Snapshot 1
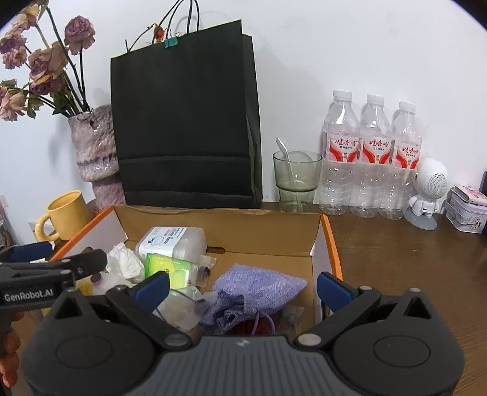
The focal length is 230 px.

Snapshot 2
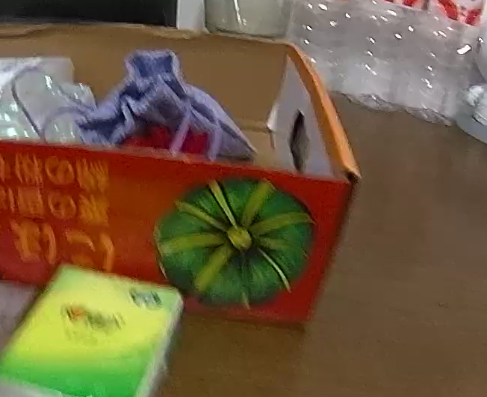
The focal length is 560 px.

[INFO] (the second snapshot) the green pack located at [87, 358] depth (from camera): 0.169 m.
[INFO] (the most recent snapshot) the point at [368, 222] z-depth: 0.332 m.
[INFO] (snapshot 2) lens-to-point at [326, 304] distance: 0.252 m.
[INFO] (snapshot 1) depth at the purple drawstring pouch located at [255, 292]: 0.180 m.
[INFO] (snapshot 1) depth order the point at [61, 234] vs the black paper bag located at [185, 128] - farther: The point at [61, 234].
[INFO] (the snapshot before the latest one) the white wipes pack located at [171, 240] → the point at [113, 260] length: 0.082 m.
